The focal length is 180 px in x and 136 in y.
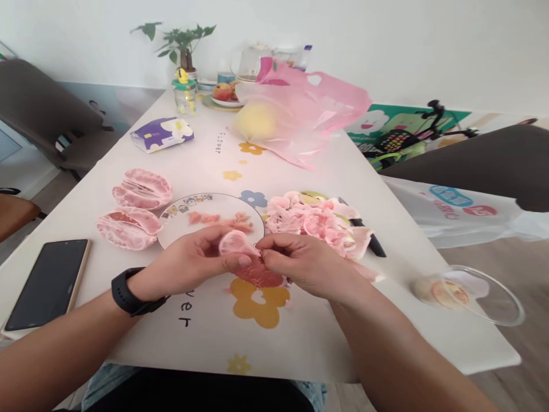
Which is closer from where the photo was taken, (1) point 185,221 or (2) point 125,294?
(2) point 125,294

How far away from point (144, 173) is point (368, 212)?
1.679 feet

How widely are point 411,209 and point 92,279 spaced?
0.92 m

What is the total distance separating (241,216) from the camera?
36.8 centimetres

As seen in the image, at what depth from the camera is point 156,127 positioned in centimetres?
43.8

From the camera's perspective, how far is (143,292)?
156 mm

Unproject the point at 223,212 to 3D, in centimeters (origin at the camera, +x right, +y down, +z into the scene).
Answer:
(-10.6, 2.0, 36.6)

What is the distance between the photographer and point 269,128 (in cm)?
48.8

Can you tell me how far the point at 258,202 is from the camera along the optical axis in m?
0.43

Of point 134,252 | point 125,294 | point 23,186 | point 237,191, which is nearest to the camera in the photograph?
point 125,294

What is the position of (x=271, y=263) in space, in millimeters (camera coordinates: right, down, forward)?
(-4, 81, 198)

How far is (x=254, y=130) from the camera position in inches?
21.11

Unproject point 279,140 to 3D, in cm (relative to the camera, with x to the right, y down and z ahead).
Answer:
(1.0, -23.2, 50.4)

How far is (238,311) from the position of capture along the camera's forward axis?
0.27 meters

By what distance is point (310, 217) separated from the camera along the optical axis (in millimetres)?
356

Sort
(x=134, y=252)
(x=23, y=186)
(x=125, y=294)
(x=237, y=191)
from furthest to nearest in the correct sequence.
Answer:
1. (x=23, y=186)
2. (x=237, y=191)
3. (x=134, y=252)
4. (x=125, y=294)

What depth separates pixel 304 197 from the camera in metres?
0.44

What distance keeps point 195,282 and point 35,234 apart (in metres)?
0.36

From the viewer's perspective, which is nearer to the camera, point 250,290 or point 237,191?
point 250,290

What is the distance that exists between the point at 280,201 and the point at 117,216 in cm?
32.3

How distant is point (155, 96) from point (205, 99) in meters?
0.43

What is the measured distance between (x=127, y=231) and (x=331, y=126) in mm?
536

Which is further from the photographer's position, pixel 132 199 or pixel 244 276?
pixel 132 199
